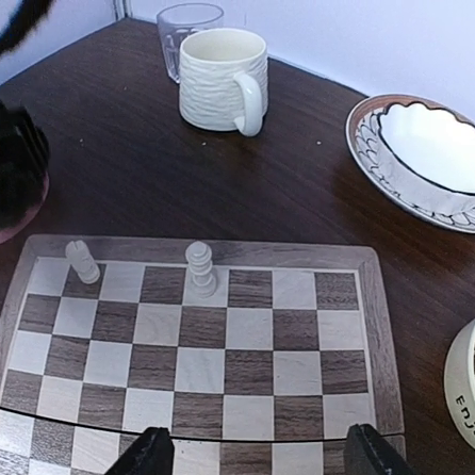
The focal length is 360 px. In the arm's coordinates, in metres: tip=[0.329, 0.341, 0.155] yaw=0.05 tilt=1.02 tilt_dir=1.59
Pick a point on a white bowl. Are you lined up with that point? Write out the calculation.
White bowl: pixel (436, 159)
Going straight down, the gripper lands at: (251, 460)
Error right in the picture ≈ 0.201 m
Error up in the picture ≈ 0.273 m
Picture right, in the arm's axes = (cos(yaw), sin(yaw)) = (cos(0.05), sin(0.05)) = (0.999, 0.050)
Picture up, in the arm's axes = (-sin(yaw), cos(yaw)) = (-0.050, 0.999)
Move = error right · picture right + error up · picture up = 0.201 · (0.999, 0.050) + 0.273 · (-0.050, 0.999) = (0.187, 0.283) m
Target = tip + move = (0.329, 0.341) + (0.187, 0.283) = (0.516, 0.624) m
Distance to move = √(0.187² + 0.283²) = 0.339 m
Lined up (within 0.02 m)? 0.339 ≥ 0.02, so no
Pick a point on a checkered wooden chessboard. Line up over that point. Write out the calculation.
Checkered wooden chessboard: pixel (280, 361)
Going straight down, the gripper lands at: (251, 460)
Error right in the picture ≈ 0.018 m
Error up in the picture ≈ 0.063 m
Picture right, in the arm's axes = (cos(yaw), sin(yaw)) = (cos(0.05), sin(0.05)) = (0.999, 0.050)
Picture up, in the arm's axes = (-sin(yaw), cos(yaw)) = (-0.050, 0.999)
Move = error right · picture right + error up · picture up = 0.018 · (0.999, 0.050) + 0.063 · (-0.050, 0.999) = (0.015, 0.064) m
Target = tip + move = (0.329, 0.341) + (0.015, 0.064) = (0.344, 0.405) m
Distance to move = √(0.015² + 0.064²) = 0.066 m
Lined up already (within 0.02 m)? 0.066 ≥ 0.02, so no
